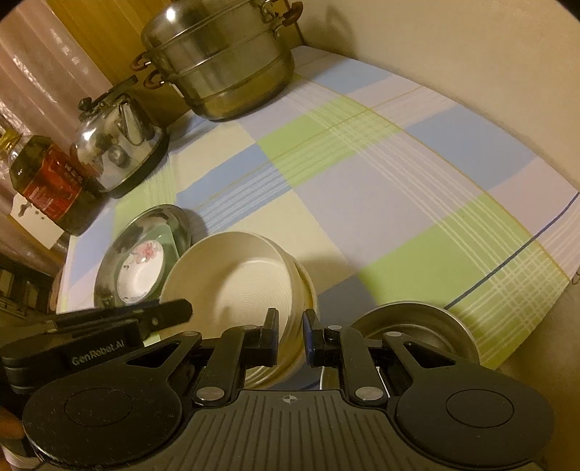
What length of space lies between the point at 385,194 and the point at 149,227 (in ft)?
1.141

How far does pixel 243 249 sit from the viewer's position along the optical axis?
196mm

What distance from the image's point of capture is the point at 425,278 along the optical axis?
0.738ft

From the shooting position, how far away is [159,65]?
40.1cm

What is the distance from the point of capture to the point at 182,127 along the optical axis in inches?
23.61

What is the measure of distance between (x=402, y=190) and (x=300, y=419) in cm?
28.2

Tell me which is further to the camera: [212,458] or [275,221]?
[275,221]

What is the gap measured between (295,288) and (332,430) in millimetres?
109

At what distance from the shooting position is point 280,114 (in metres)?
0.451

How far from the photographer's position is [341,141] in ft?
1.161

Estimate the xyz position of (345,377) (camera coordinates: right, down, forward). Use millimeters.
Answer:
(15, 34, 65)

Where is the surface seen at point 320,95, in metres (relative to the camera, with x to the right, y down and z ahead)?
(0.060, -0.287, 0.439)

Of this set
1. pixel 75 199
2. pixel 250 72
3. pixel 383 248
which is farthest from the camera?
pixel 75 199

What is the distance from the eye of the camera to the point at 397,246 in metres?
0.251

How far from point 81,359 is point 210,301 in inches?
4.59

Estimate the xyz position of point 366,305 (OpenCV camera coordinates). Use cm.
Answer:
(7.1, 5.0, 23.6)

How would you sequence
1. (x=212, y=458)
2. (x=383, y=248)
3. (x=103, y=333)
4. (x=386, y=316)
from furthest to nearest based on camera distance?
(x=383, y=248) > (x=386, y=316) > (x=103, y=333) > (x=212, y=458)

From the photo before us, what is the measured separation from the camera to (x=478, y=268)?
0.677 feet

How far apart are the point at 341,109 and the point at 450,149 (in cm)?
19.4

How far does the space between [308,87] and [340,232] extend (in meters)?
0.360

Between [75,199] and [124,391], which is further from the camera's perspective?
[75,199]

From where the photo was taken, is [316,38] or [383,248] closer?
[383,248]

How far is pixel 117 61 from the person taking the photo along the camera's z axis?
0.451 metres
